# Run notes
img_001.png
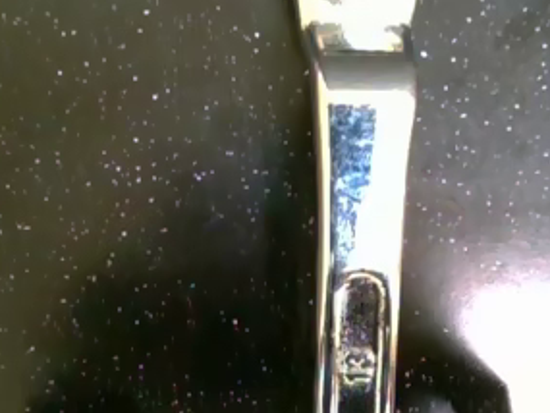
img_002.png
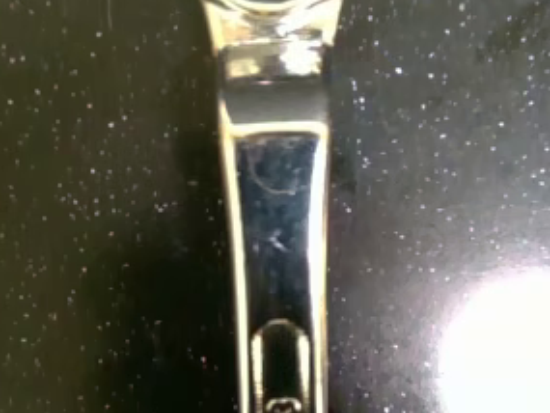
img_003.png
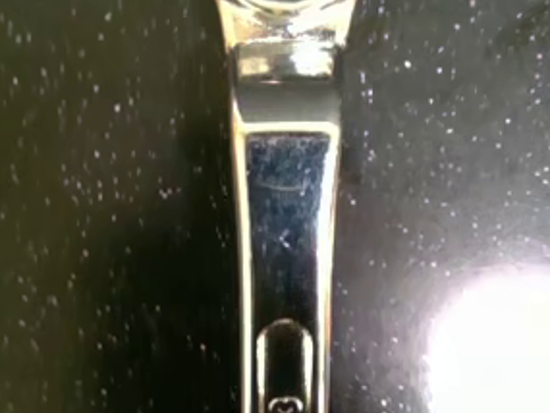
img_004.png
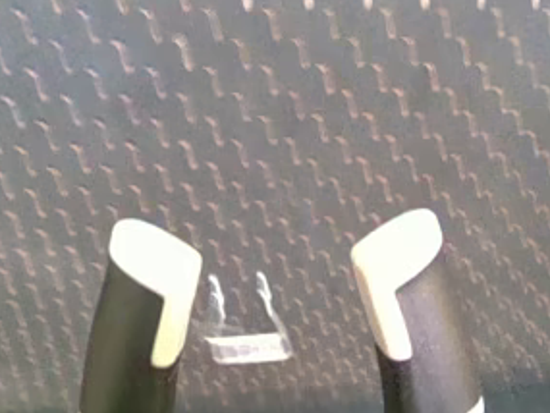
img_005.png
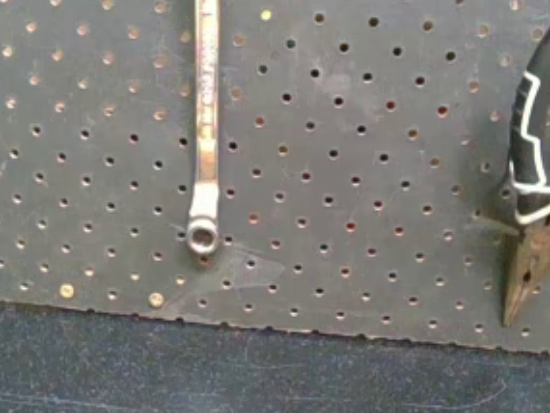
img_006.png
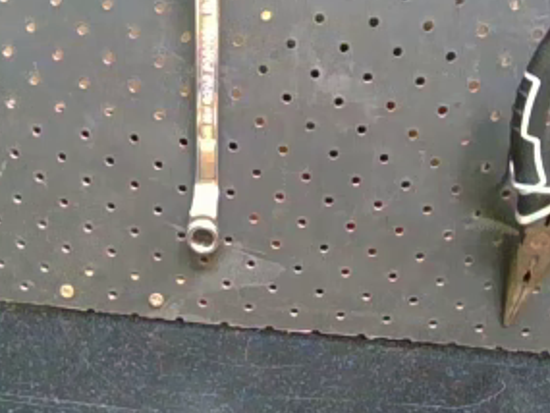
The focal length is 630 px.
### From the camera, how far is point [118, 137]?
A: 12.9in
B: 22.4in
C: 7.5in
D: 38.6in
A

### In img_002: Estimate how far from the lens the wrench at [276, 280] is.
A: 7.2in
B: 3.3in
B

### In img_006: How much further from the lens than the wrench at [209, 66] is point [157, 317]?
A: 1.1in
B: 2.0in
B

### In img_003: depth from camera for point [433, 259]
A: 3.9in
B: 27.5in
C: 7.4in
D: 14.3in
A

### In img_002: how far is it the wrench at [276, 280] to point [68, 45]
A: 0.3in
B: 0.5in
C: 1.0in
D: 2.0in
D

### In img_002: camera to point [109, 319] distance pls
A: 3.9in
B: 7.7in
A

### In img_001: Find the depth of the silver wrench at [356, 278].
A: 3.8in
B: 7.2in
A

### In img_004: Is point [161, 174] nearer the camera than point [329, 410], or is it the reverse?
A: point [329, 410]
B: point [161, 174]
B

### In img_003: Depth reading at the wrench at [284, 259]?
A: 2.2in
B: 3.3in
B

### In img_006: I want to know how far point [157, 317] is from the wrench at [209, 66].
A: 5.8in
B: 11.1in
A

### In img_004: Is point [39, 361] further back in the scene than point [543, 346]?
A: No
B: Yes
A

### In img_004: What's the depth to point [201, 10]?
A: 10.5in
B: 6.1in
A

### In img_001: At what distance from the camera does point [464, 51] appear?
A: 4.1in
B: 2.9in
A

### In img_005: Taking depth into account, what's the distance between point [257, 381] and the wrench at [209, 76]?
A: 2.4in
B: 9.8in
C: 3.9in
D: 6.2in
D

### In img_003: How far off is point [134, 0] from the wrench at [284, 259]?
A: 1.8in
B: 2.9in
A

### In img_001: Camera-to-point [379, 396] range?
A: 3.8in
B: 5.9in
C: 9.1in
A

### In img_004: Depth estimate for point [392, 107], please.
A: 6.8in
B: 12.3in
B

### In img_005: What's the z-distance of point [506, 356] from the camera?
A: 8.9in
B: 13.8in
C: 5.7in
B

